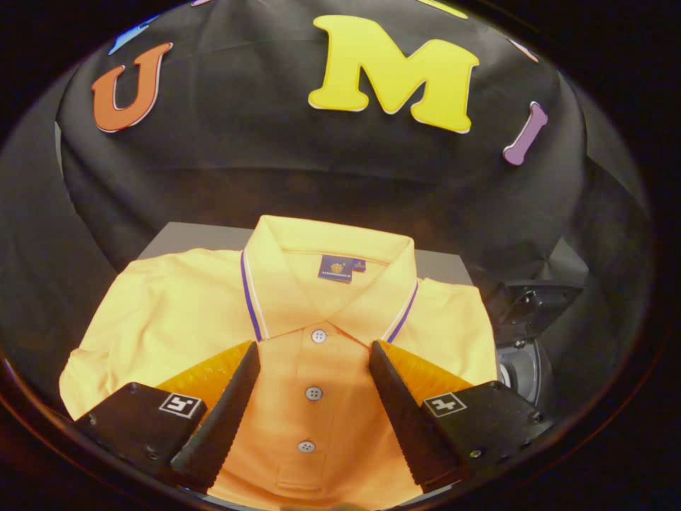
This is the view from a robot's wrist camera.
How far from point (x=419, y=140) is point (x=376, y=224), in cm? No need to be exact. 29 cm.
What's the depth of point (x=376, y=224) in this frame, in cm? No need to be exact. 62 cm.
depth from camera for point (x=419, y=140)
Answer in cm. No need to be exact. 45 cm.
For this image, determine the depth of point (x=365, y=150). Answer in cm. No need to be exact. 46 cm.
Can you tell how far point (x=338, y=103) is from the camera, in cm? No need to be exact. 37 cm.
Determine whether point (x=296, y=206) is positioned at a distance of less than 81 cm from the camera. Yes.
